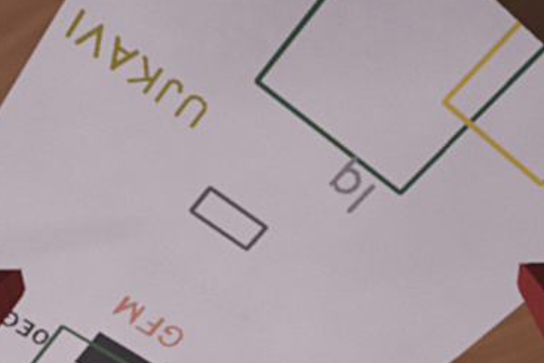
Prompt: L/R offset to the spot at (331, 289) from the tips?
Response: right 1.2 centimeters

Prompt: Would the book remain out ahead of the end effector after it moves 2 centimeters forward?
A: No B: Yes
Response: B

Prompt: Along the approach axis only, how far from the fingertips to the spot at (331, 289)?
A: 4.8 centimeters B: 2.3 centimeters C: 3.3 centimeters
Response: A

